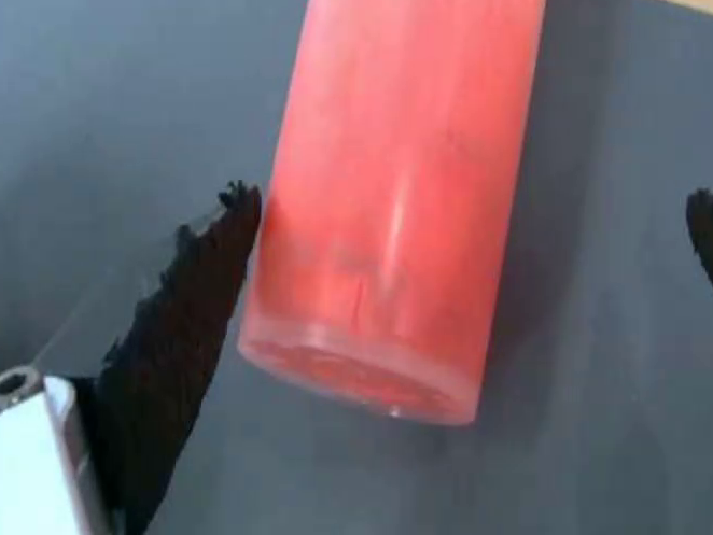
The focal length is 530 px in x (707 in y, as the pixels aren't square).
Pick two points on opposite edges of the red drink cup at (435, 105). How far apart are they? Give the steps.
True size ≈ 5.8 cm
Edges: (293, 78), (524, 123)
Apparent size = sqrt((524 - 293)^2 + (123 - 78)^2) = 235 px
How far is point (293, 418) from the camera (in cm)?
13.9
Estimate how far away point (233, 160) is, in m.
0.177
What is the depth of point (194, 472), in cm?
13.9
